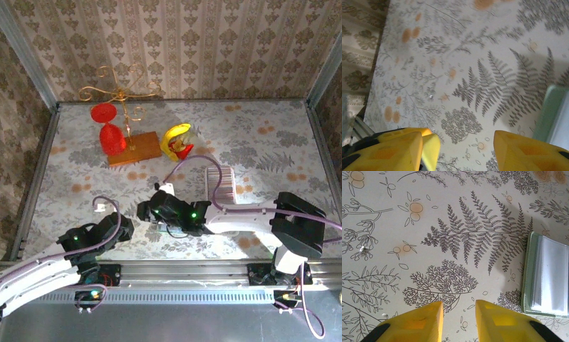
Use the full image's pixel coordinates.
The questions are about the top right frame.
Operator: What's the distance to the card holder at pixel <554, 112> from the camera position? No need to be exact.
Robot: Its depth is about 14 cm.
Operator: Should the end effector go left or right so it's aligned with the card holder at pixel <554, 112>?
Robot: I'd say right.
